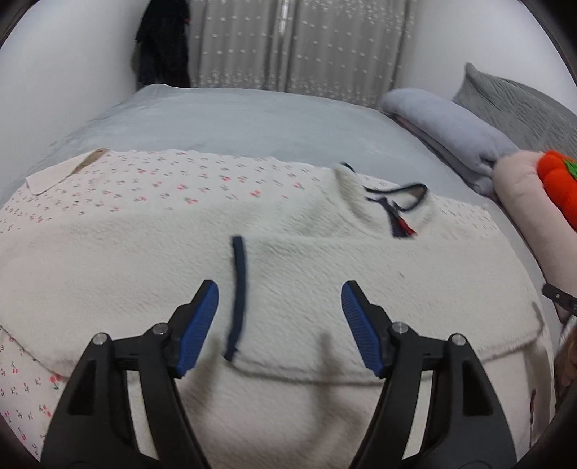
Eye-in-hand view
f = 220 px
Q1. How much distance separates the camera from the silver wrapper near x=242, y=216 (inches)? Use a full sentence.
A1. I don't see any silver wrapper in this image.

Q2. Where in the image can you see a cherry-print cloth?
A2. x=162, y=176

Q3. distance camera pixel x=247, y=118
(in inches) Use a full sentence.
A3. From the look of it, pixel x=247, y=118 is 21.6 in from the camera.

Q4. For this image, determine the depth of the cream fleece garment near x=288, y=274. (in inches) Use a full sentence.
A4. From the lens, the cream fleece garment near x=288, y=274 is about 7.1 in away.

